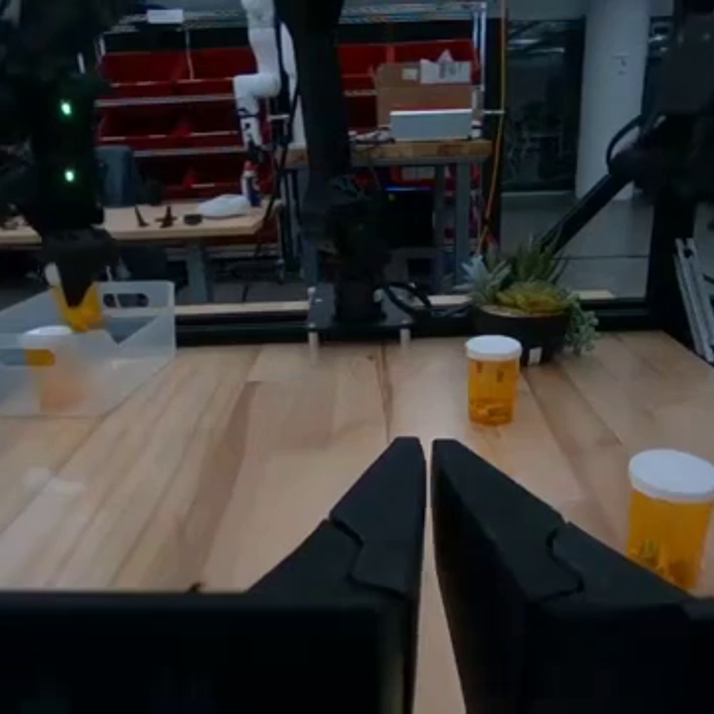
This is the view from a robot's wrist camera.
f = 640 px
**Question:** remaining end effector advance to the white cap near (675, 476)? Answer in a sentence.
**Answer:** The white cap near (675, 476) lies ahead of the gripper tips, along the gripper axis, by 200mm.

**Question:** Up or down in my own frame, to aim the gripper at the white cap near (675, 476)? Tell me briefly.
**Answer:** It's down in the gripper's frame.

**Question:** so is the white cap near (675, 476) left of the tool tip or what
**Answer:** nope

